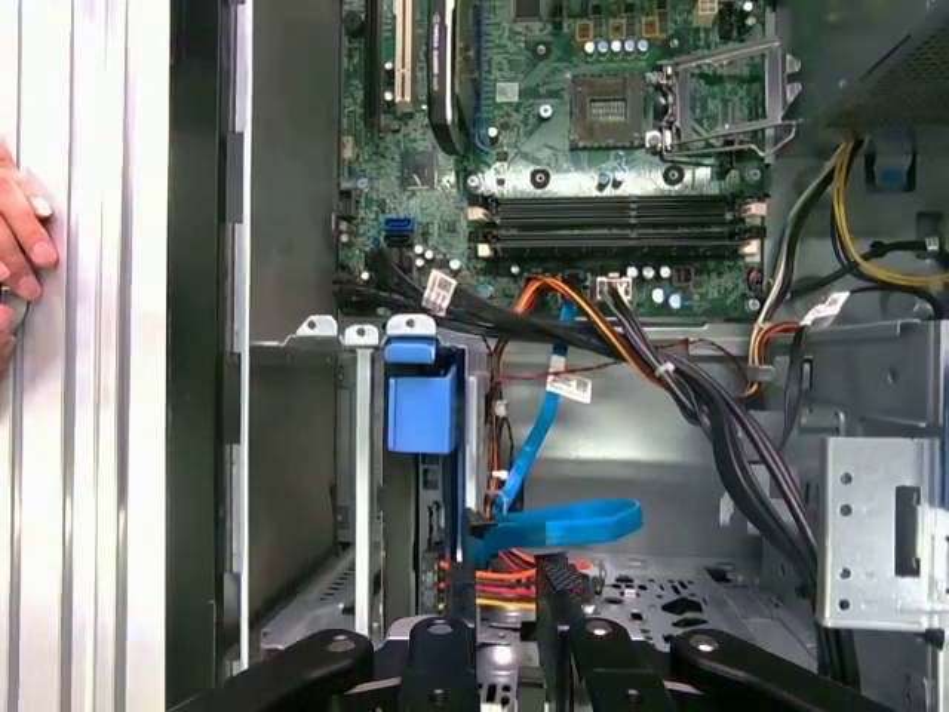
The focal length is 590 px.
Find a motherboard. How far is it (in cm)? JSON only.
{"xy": [515, 147], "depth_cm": 34.6}
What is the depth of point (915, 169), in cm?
32.5
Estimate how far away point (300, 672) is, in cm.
9.7
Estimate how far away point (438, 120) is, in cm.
28.3
